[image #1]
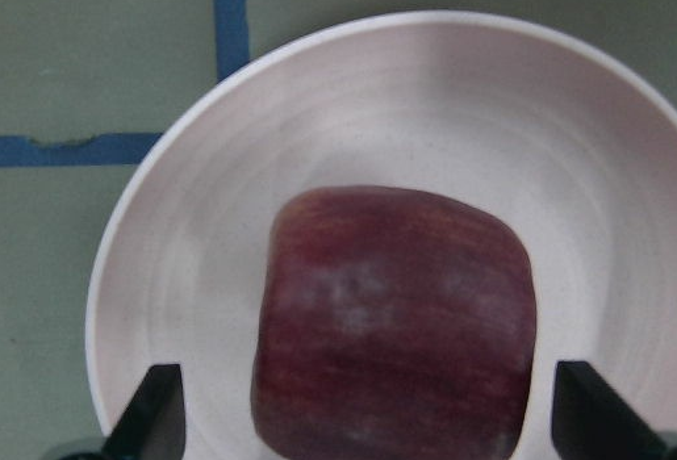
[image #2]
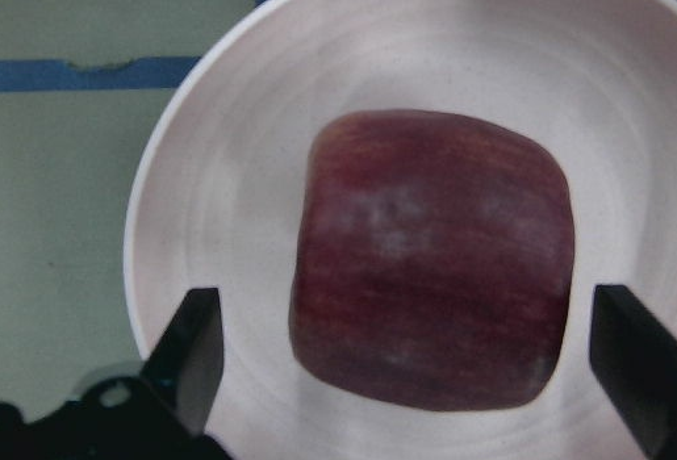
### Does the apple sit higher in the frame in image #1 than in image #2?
No.

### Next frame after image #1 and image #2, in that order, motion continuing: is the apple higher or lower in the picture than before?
Higher.

